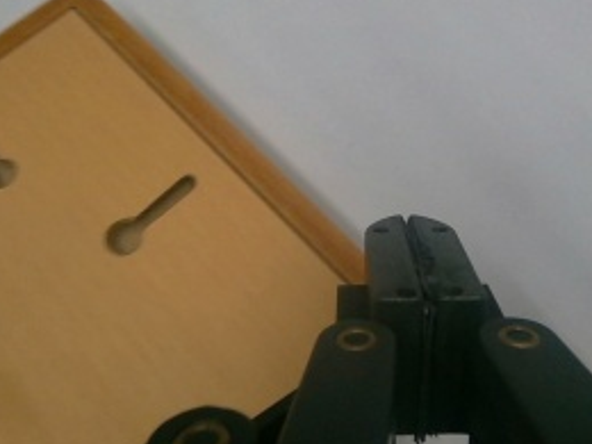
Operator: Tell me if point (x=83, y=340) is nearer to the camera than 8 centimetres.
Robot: no
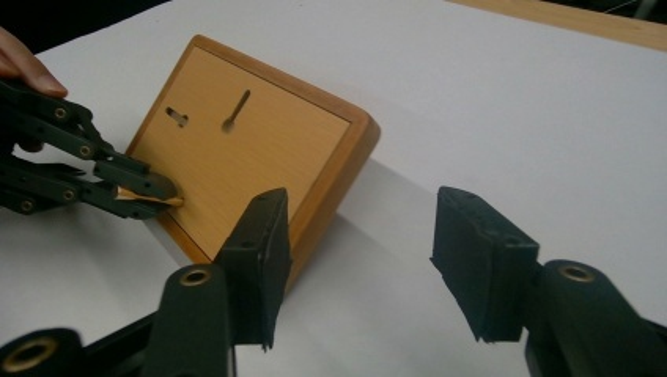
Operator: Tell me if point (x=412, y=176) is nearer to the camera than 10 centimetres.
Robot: no
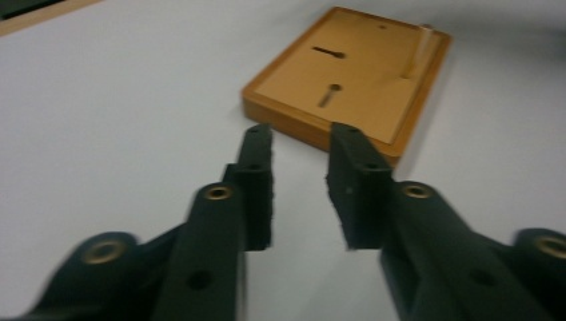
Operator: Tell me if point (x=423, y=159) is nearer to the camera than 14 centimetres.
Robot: no
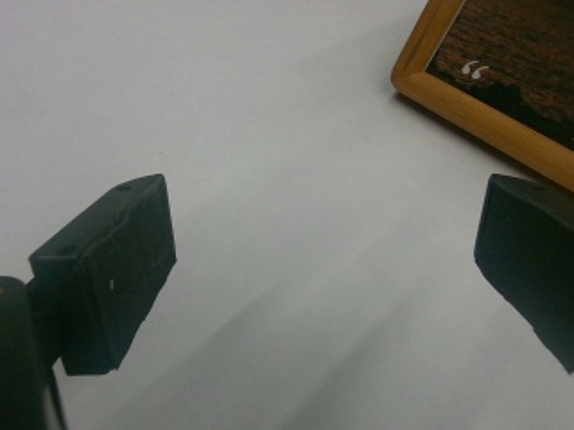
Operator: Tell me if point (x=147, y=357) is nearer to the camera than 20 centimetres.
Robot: yes
